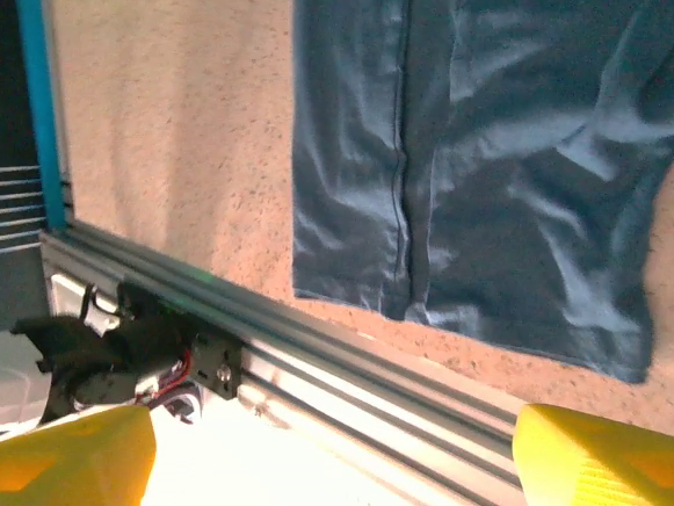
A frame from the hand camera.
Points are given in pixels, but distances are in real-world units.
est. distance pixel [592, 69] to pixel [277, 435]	37.3 centimeters
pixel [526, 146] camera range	24.6 centimeters
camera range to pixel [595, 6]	21.0 centimeters
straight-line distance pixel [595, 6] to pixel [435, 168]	10.8 centimeters
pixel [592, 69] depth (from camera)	21.8 centimeters
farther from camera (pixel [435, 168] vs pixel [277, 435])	Pixel [277, 435]
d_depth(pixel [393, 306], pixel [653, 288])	8.2 centimeters
